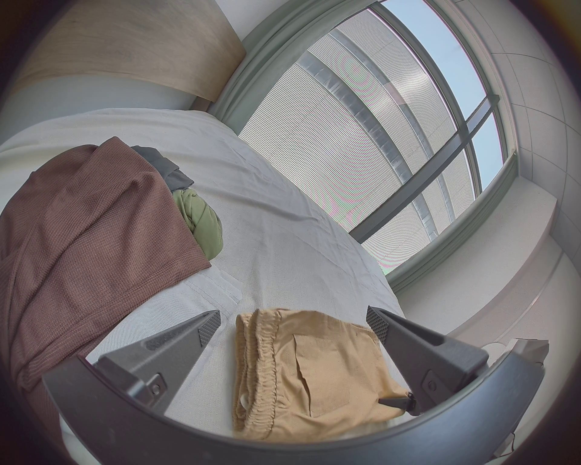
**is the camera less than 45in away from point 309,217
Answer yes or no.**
Yes

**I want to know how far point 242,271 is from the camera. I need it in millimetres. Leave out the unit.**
271

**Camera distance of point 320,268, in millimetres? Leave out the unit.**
482

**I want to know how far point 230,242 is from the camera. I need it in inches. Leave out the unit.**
11.7

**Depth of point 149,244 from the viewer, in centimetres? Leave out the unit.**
13.6

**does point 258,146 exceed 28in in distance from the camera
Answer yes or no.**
Yes

